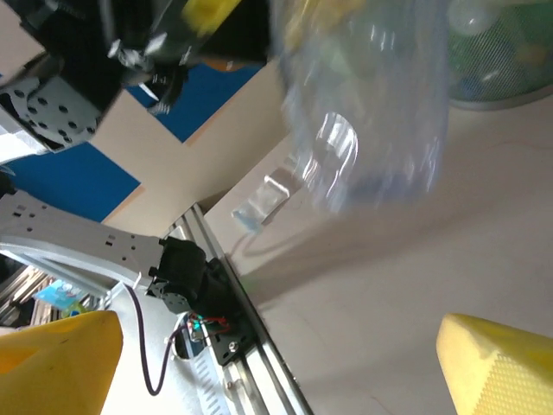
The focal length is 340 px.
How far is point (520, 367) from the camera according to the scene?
0.211 feet

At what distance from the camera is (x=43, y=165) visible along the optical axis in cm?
63.9

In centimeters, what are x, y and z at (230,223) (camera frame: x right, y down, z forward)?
(-8.9, 3.2, 68.2)

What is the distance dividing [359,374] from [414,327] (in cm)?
8.0

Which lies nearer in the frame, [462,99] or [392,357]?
[392,357]

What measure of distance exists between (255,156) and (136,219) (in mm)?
310

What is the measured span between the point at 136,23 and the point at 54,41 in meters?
0.111

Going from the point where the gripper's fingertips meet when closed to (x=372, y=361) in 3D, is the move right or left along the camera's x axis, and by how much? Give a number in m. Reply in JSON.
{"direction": "right", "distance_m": 0.107}

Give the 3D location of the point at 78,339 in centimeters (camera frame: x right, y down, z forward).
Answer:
(-4.4, 3.0, 7.6)

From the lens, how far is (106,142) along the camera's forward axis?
0.666 meters

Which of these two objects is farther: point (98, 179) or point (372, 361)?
point (98, 179)

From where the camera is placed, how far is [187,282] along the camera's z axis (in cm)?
45.8

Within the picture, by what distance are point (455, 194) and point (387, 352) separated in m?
0.217

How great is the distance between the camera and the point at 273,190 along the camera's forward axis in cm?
65.3

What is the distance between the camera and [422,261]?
0.407 metres

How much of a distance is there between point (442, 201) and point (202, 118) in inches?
19.72

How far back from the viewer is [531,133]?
0.423 meters

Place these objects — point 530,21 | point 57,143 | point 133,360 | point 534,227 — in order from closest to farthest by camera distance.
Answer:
1. point 57,143
2. point 534,227
3. point 530,21
4. point 133,360

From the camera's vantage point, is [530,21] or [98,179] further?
[98,179]

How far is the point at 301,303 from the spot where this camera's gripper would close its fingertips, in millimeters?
392

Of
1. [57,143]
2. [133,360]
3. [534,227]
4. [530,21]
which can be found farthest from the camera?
[133,360]

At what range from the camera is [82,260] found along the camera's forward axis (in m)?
0.410

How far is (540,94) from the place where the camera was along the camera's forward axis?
1.455 feet

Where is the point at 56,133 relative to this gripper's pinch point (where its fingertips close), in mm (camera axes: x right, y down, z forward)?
(-171, -91, 167)

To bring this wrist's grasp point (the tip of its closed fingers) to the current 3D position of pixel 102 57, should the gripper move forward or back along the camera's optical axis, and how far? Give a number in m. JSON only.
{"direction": "forward", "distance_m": 0.144}

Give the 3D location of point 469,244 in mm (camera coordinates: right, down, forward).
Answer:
(224, 42, 387)

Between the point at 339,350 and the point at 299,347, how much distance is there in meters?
0.056
